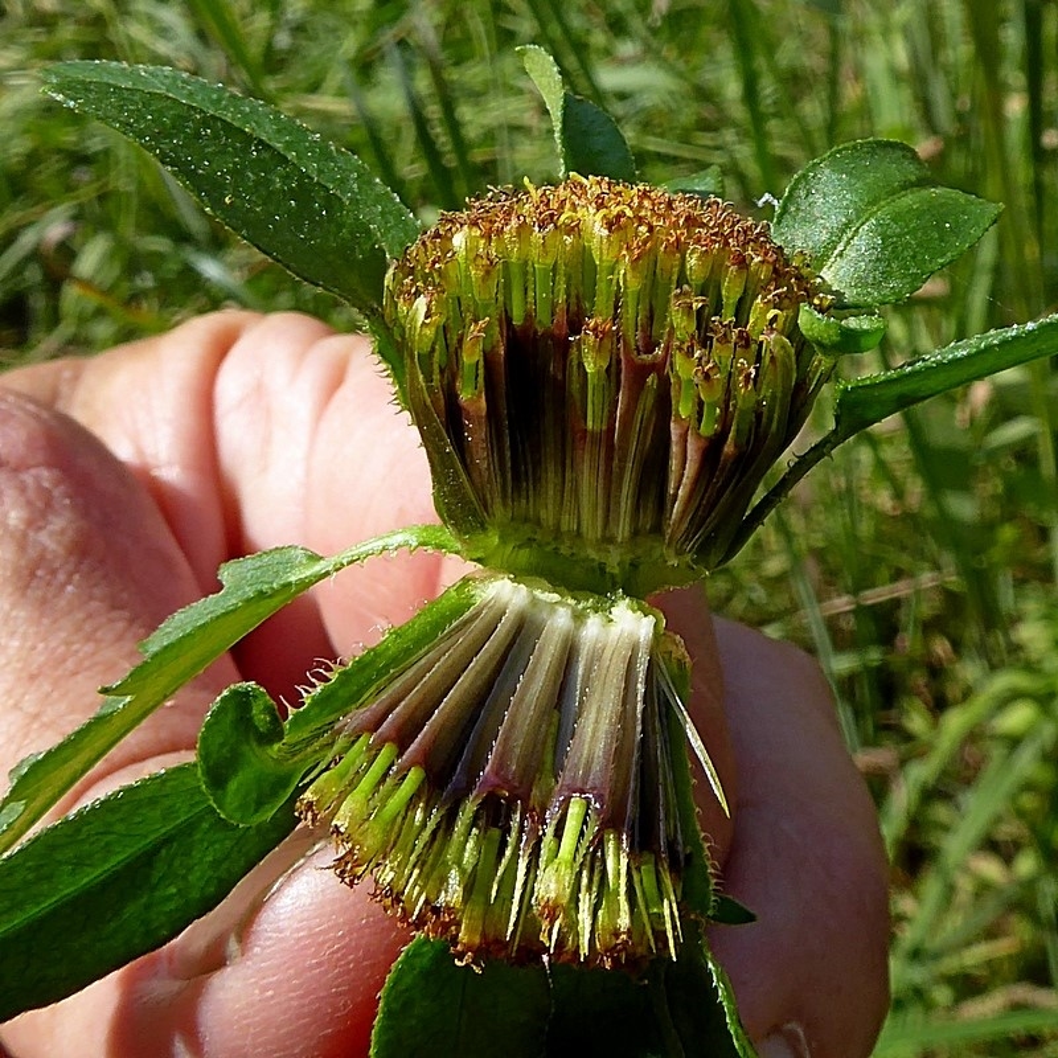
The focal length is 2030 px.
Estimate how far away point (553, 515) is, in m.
0.104
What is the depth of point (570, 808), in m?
0.098
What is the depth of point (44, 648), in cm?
13.4
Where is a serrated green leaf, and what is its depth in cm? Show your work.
Position in the image: (253, 171)
Endpoints: (65, 62), (396, 255)
Apparent size = √((396 - 65)² + (255 - 62)²) = 383 px
True size ≈ 2.0 cm
Depth = focal length × true size / apparent size = 2030 × 2.0 / 383 = 10.6 cm
